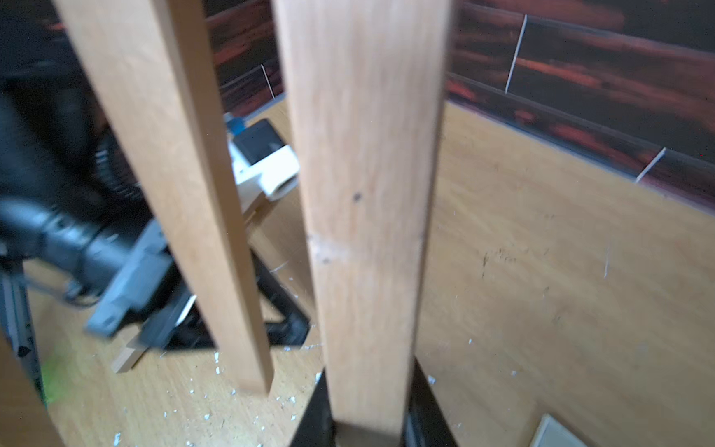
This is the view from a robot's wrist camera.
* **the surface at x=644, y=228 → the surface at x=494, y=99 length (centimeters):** 29.0
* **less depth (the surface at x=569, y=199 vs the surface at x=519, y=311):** surface at x=519, y=311
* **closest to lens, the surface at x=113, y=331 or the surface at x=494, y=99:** surface at x=113, y=331
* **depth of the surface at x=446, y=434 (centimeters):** 6.6
